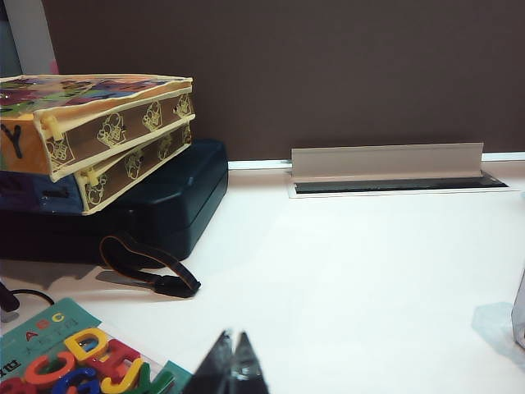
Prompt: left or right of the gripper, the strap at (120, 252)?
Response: Left.

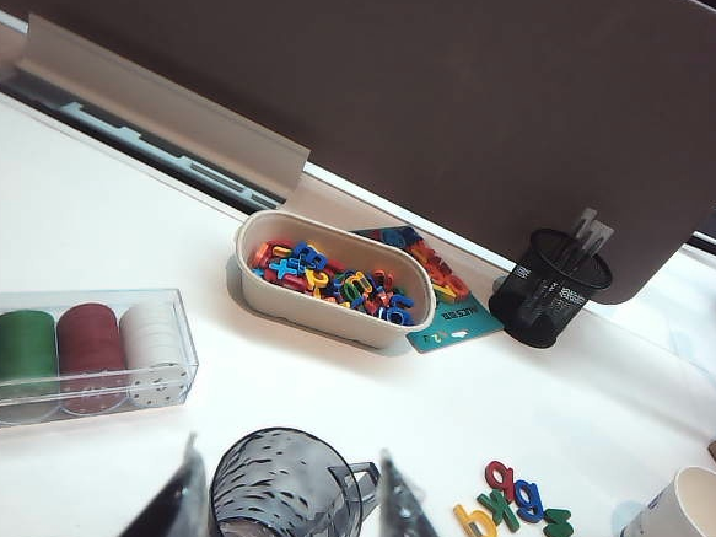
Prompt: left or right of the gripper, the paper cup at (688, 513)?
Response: Right.

